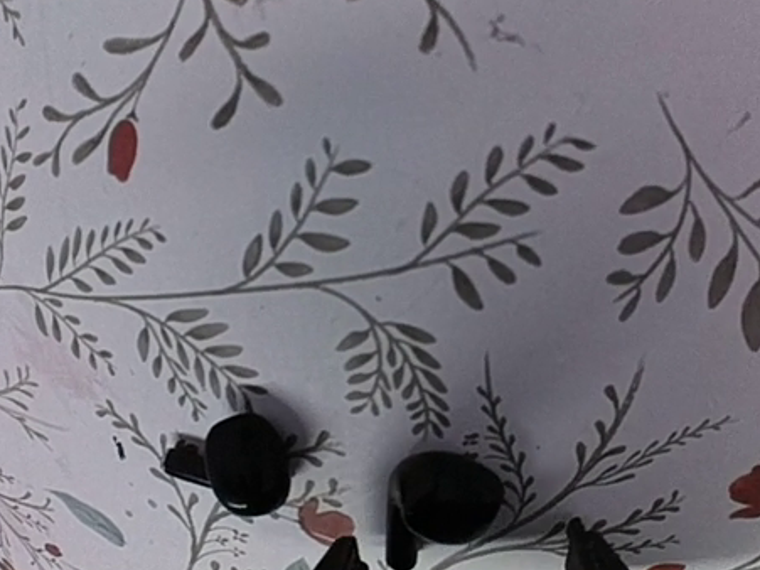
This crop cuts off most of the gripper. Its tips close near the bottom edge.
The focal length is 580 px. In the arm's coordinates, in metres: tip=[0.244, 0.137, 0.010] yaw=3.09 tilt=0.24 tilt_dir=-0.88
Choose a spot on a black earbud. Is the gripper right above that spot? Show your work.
Black earbud: pixel (241, 461)
Going straight down, the gripper lands at: (471, 541)
Gap right in the image: about -0.038 m
Gap up in the image: about 0.019 m
Image right, in the arm's axes = (cos(yaw), sin(yaw)) = (cos(3.09), sin(3.09)) = (-0.999, 0.052)
Image up, in the arm's axes = (-sin(yaw), cos(yaw)) = (-0.052, -0.999)
Move = gap right * image right + gap up * image up = -0.038 * (-0.999, 0.052) + 0.019 * (-0.052, -0.999) = (0.037, -0.021) m
Target = tip + move = (0.244, 0.137) + (0.037, -0.021) = (0.281, 0.116) m
Distance to move = sqrt(0.037^2 + (-0.021)^2) = 0.043 m
Lined up (within 0.02 m)? 0.043 >= 0.02, so no
